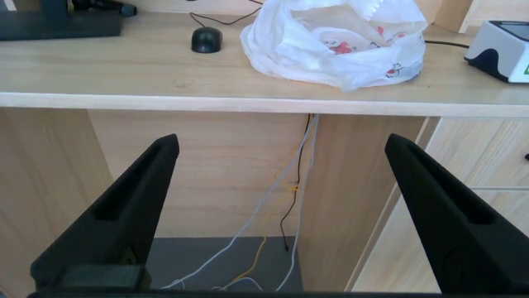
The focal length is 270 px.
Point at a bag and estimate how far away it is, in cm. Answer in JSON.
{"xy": [344, 44], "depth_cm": 47.6}
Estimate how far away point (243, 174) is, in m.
0.975
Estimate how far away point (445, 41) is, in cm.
54.2
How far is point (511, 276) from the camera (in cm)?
6.2
